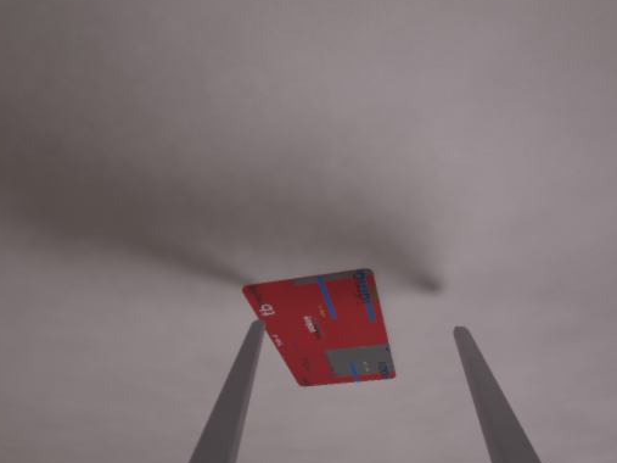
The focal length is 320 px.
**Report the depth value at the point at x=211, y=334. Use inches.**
6.3

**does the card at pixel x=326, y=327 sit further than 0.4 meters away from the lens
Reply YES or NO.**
NO

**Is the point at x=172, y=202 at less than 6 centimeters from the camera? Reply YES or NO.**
NO

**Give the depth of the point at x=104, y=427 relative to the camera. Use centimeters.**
24.3

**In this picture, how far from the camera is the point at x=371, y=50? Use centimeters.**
7.5

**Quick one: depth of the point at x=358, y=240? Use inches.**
4.5

